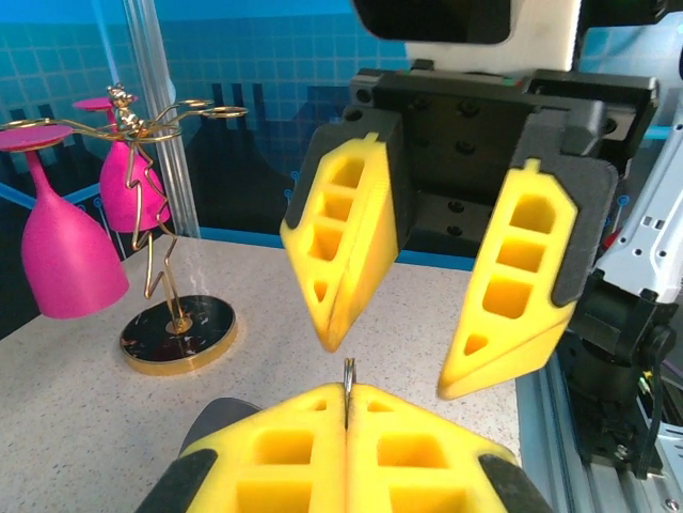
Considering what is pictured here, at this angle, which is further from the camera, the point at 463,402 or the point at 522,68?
the point at 463,402

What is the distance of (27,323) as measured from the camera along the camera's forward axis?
62.9cm

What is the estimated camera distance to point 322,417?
7.4 centimetres

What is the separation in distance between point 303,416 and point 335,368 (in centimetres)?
46.8

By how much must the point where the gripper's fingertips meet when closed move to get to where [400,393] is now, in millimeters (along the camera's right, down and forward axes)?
(68, 128, 395)

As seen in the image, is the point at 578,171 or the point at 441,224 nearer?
the point at 578,171

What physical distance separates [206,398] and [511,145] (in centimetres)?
46.5

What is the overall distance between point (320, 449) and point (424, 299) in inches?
23.89

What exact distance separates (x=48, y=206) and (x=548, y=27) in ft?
1.359

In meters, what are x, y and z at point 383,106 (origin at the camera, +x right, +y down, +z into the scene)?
(0.014, -0.051, 0.142)

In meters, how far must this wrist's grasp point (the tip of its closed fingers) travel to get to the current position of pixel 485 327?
0.039

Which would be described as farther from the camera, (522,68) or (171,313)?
(171,313)

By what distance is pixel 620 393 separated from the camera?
17.29 inches

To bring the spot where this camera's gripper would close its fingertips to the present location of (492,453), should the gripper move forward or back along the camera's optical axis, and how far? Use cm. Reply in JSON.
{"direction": "back", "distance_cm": 3.0}

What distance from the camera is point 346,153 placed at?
13.1 cm

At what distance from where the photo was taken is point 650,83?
0.116 m

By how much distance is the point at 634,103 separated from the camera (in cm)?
11.9

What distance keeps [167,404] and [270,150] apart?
510 mm

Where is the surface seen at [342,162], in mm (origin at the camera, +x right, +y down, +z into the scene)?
(0, -29, 132)

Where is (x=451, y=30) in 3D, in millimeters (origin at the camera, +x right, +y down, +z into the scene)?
(30, -62, 113)

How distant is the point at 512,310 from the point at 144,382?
0.521m

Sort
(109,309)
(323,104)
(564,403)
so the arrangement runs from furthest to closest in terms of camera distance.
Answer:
(323,104) > (109,309) > (564,403)

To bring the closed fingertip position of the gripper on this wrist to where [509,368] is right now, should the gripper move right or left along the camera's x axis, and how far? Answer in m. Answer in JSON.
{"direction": "right", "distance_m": 0.041}

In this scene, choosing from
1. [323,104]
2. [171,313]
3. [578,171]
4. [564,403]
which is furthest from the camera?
[323,104]

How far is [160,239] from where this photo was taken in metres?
0.873

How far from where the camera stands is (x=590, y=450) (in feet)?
1.326

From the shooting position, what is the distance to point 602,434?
0.419m
